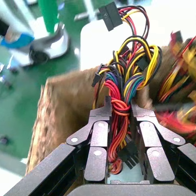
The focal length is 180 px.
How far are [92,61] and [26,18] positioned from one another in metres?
1.42

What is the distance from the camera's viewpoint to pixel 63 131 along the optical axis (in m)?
0.25

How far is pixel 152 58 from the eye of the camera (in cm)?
14.5

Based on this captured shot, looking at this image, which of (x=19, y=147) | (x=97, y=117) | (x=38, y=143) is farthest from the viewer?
(x=19, y=147)

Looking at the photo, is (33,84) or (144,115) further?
(33,84)

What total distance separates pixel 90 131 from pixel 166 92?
183mm

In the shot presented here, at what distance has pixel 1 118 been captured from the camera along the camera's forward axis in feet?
5.81

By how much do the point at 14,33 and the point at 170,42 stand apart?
72.13 inches

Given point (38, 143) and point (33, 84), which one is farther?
point (33, 84)

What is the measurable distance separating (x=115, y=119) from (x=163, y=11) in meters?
0.84

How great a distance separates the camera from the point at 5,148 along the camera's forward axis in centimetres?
153.1

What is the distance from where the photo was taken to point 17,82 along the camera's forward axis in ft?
6.70

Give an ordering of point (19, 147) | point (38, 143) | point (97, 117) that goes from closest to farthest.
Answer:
point (97, 117) < point (38, 143) < point (19, 147)

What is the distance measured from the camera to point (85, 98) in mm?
267

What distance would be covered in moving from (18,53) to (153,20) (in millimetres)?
1607

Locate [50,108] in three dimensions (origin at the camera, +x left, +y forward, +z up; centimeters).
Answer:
(6.2, 23.9, -1.4)

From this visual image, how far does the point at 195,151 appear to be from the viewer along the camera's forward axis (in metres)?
0.08

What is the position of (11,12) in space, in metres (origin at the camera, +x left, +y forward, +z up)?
(0.755, 1.607, 0.751)

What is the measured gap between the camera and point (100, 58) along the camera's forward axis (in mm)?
755

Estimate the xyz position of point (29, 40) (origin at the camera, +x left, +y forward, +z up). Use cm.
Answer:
(67.9, 181.1, 57.4)

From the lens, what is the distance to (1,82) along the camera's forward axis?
2.14m

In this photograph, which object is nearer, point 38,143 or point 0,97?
point 38,143

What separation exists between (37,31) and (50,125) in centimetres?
192.7
